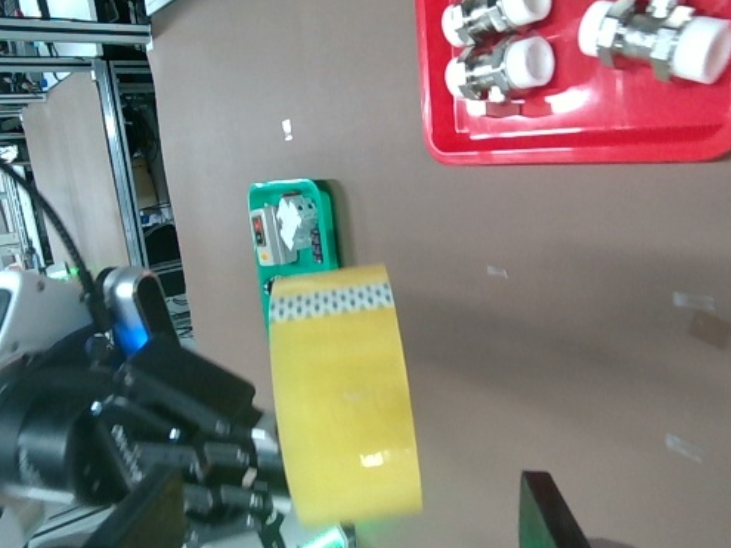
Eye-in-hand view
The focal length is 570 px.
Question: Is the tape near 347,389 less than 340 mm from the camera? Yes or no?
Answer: yes

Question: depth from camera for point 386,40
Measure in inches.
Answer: 27 in

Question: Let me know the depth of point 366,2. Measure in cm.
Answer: 71 cm

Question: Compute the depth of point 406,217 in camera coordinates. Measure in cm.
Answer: 73 cm

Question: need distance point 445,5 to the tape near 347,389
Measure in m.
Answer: 0.51 m

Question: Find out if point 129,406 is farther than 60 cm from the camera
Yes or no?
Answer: no

